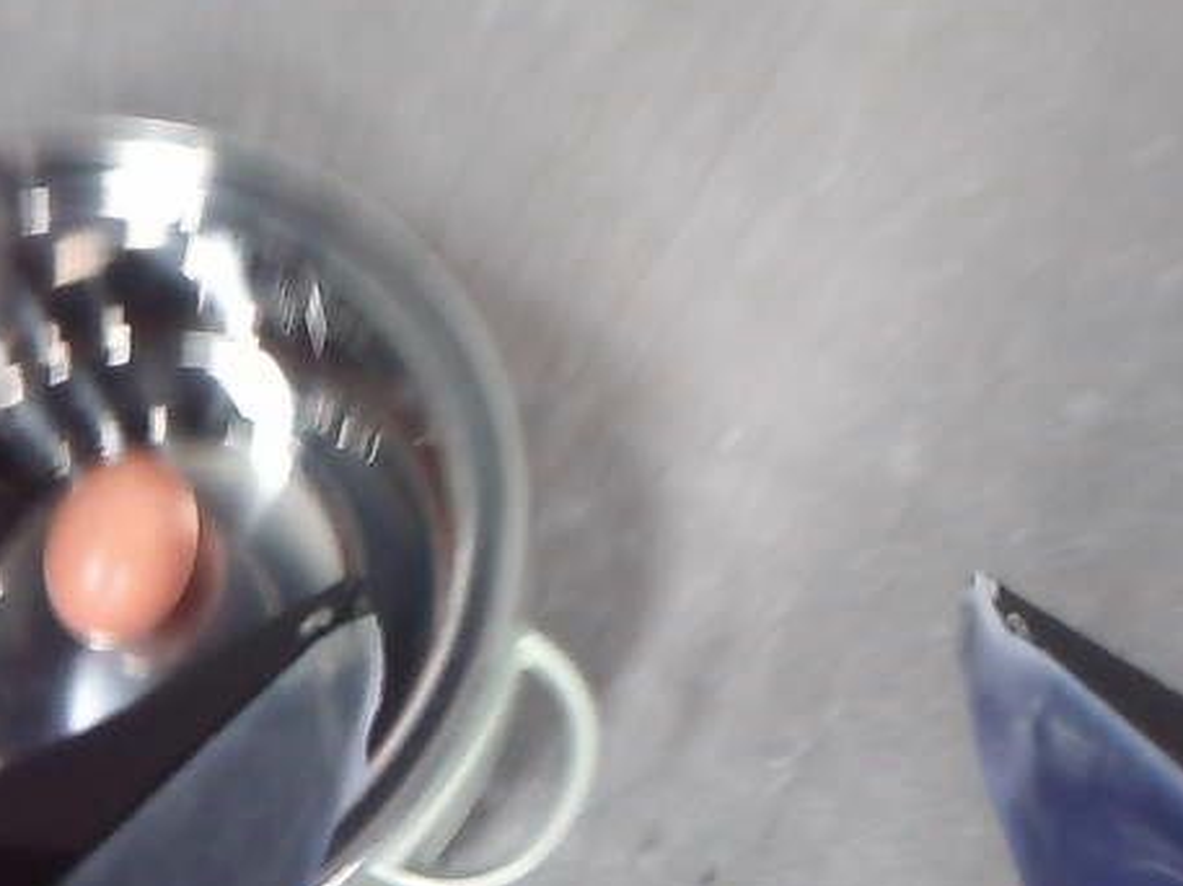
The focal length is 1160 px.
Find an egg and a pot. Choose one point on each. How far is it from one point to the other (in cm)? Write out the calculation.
Egg: pixel (122, 547), depth ~ 36.2 cm
Pot: pixel (485, 436), depth ~ 32.5 cm
Offset across the image ~ 12.3 cm
Depth offset = 36.2 - 32.5 = 3.7 cm
Straight-line distance = sqrt(offset across the image**2 + depth offset**2) = sqrt(12.3**2 + 3.7**2) = 12.8 cm
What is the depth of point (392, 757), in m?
0.290
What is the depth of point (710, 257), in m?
0.517
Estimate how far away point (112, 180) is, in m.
0.330
